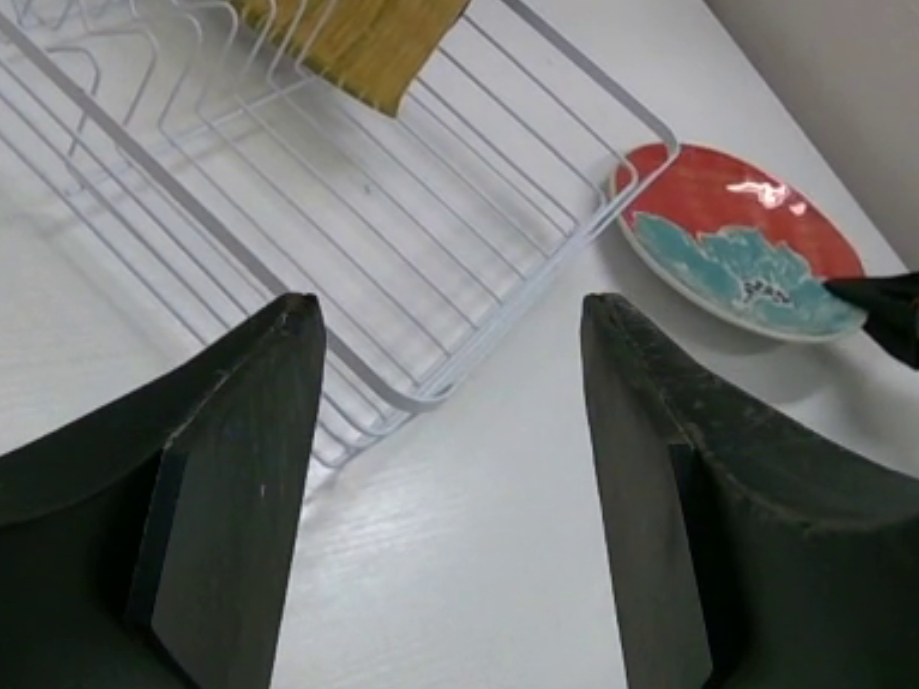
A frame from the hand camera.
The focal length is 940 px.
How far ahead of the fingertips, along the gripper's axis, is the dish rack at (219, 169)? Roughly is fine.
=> 11 inches
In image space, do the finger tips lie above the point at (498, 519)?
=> Yes
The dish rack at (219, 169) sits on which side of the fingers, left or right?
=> Left
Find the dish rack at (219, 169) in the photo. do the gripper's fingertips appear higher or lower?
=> Lower
